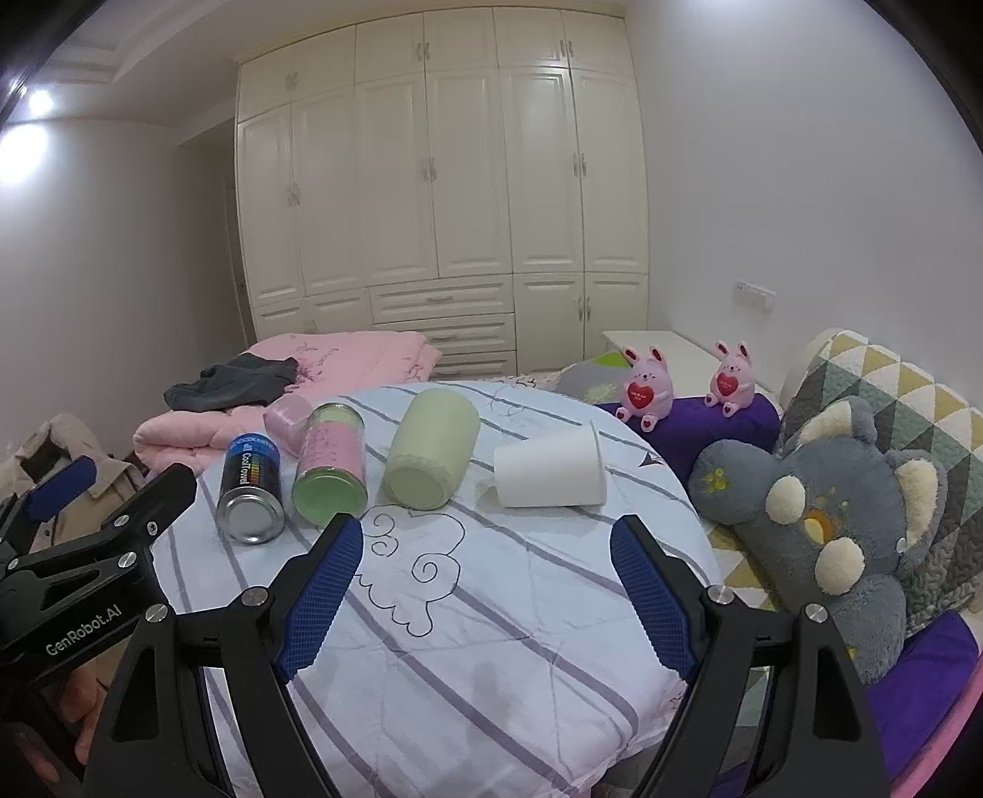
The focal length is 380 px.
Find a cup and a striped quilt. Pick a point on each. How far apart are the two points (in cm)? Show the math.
Cup: pixel (558, 469), depth ≈ 28.7 cm
Striped quilt: pixel (486, 658), depth ≈ 19.3 cm
Offset across the image ≈ 11.7 cm
Depth offset = 28.7 - 19.3 = 9.4 cm
Straight-line distance = √(offset across the image² + depth offset²) = √(11.7² + 9.4²) = 15.0 cm
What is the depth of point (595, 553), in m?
0.261
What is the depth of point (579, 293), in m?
1.969
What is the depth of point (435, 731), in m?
0.150
